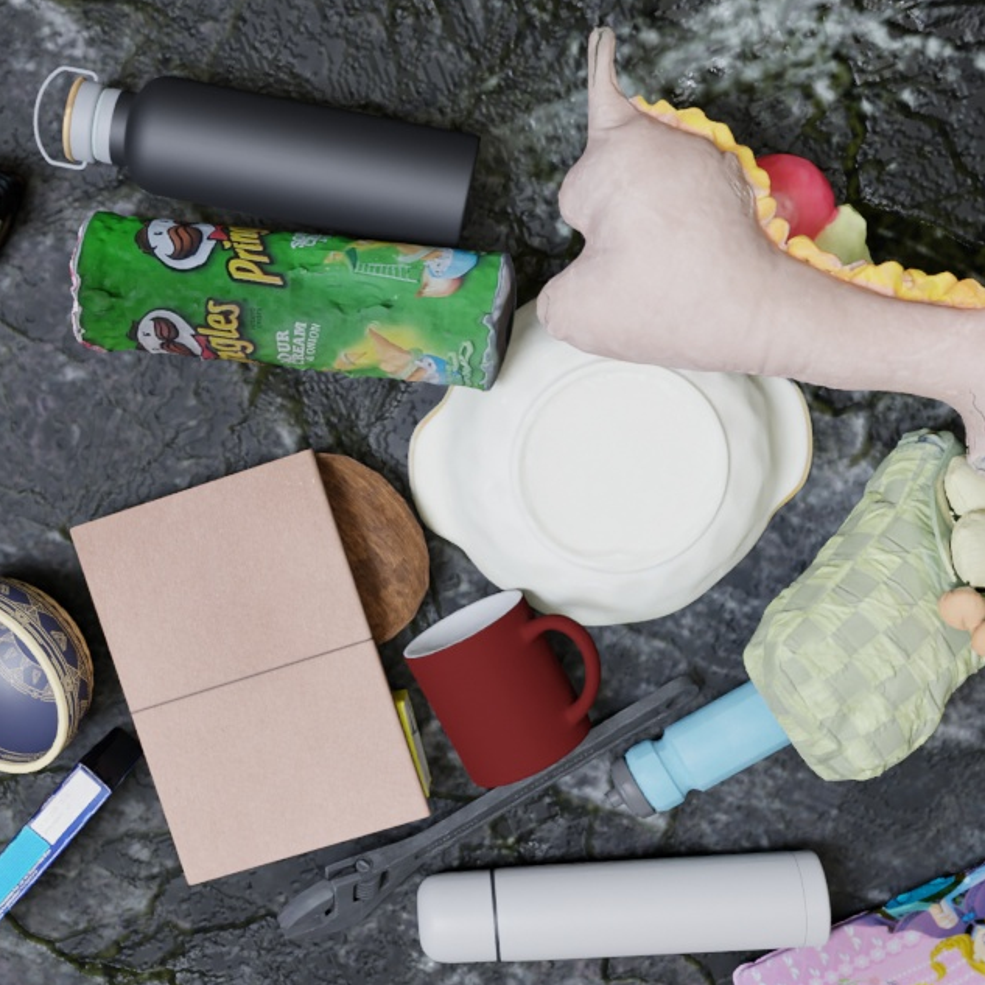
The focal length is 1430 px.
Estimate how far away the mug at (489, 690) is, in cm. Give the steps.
Opposite edges: (471, 604), (559, 761)
Physical span parallel to the image plane ≈ 9.7 cm
Span in pixels = √((559 − 471)² + (761 − 604)²) = 180 px
Distance = focal length × physical span ÷ span in pixels = 1430 × 9.7 ÷ 180 = 77.1 cm
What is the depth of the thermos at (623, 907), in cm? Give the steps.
Opposite edges: (419, 920), (828, 899)
Physical span parallel to the image plane ≈ 23.2 cm
Span in pixels = √((828 − 419)² + (920 − 899)²) = 410 px
Distance = focal length × physical span ÷ span in pixels = 1430 × 23.2 ÷ 410 = 80.9 cm
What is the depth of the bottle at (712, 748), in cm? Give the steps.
Opposite edges: (619, 795), (771, 711)
Physical span parallel to the image plane ≈ 9.6 cm
Span in pixels = √((771 − 619)² + (795 − 711)²) = 174 px
Distance = focal length × physical span ÷ span in pixels = 1430 × 9.6 ÷ 174 = 78.9 cm
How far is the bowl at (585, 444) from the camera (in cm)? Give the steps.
Opposite edges: (422, 418), (766, 528)
Physical span parallel to the image plane ≈ 19.2 cm
Span in pixels = √((766 − 422)² + (528 − 418)²) = 361 px
Distance = focal length × physical span ÷ span in pixels = 1430 × 19.2 ÷ 361 = 76.1 cm
